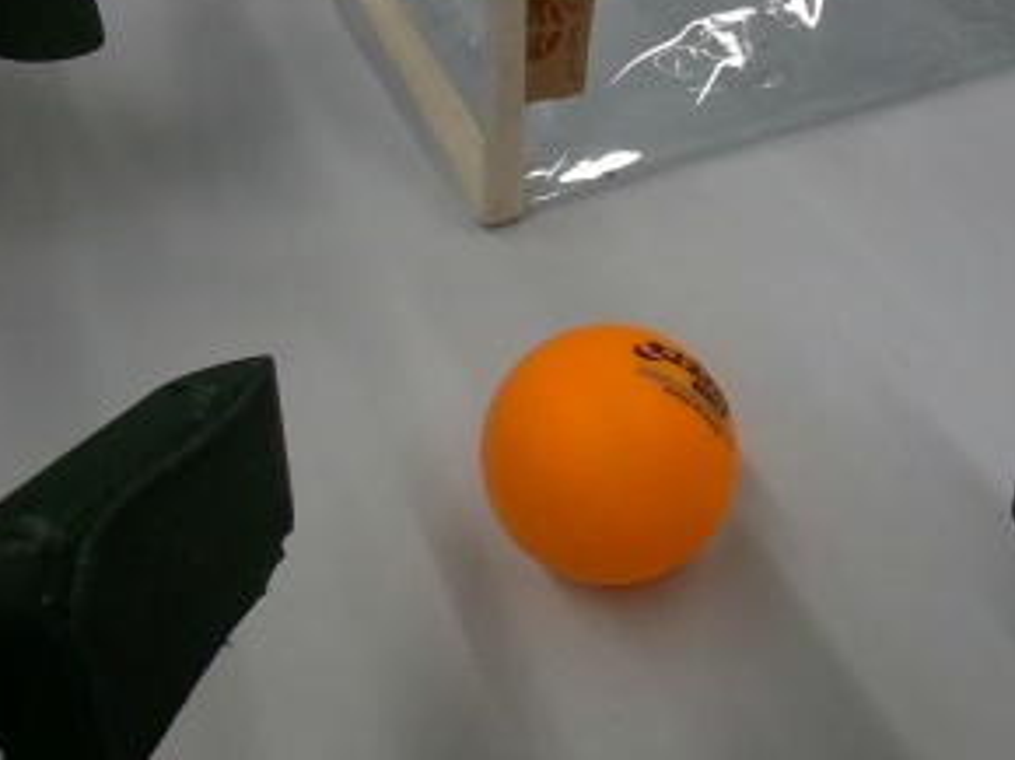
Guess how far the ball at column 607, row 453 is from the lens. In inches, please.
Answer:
4.0
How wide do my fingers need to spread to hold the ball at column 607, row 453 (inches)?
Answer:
1.5
